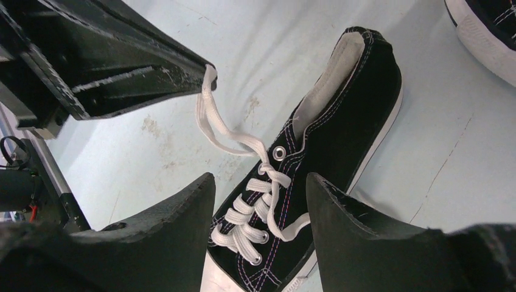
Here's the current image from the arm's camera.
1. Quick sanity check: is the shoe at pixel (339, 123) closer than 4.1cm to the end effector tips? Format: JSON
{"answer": false}
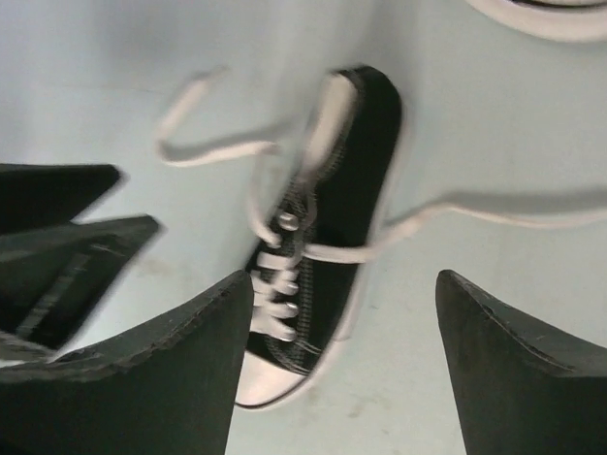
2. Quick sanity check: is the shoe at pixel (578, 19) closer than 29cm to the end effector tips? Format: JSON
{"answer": true}
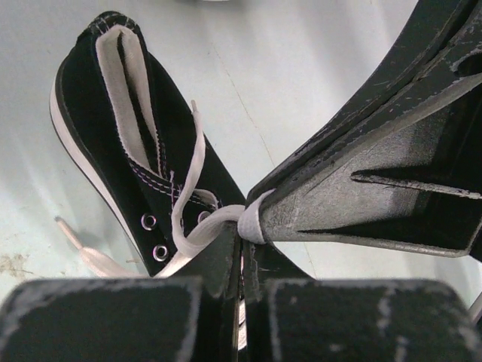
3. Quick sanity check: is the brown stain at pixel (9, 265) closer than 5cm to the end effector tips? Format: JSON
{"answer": false}
